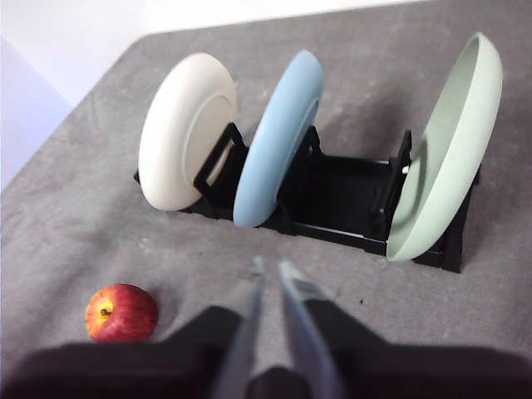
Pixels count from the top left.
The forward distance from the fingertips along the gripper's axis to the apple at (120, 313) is 21.5 cm.
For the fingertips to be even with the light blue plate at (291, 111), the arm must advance 20.7 cm.
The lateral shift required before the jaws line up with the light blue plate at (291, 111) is 1.7 cm right.
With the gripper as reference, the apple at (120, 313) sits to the left.
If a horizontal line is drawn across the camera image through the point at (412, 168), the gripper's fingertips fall below it.
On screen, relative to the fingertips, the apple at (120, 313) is lower.
